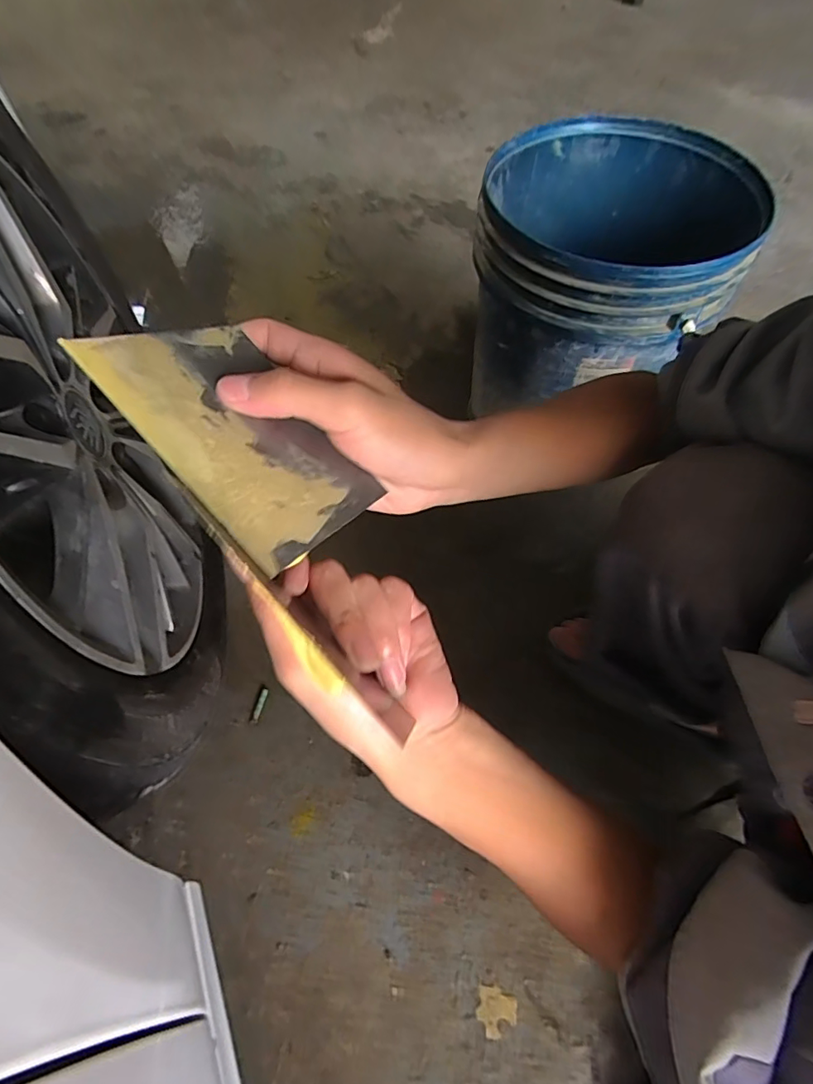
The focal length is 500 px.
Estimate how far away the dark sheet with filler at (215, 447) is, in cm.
22.8
